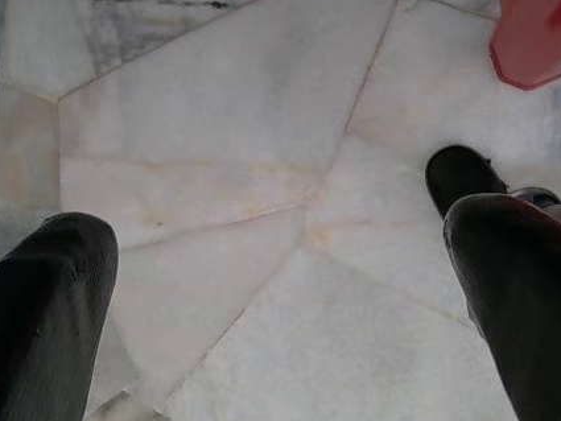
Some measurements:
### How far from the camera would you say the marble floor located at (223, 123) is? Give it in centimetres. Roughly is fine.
Approximately 66 cm.

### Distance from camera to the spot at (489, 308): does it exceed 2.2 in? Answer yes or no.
yes

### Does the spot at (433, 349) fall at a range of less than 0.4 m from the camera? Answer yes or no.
no

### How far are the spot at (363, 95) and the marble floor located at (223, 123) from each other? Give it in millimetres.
~176 mm

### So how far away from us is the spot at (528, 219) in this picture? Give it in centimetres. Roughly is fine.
9 cm or so.

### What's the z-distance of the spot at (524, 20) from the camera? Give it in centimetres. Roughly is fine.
Looks like 44 cm.

